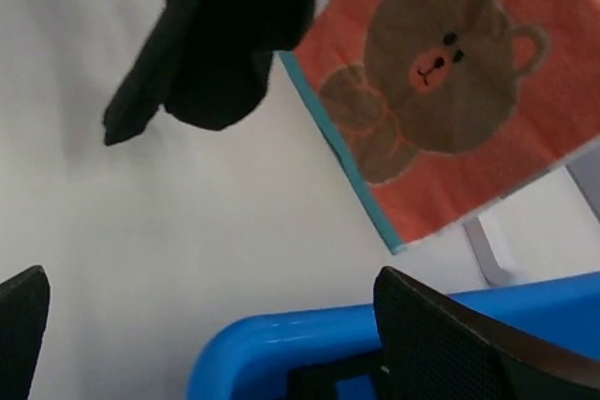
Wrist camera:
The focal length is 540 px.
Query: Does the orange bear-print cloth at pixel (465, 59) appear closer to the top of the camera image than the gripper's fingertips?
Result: yes
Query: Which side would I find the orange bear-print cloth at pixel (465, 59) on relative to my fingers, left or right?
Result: right
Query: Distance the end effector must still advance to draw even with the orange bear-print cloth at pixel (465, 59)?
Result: ~0.292 m
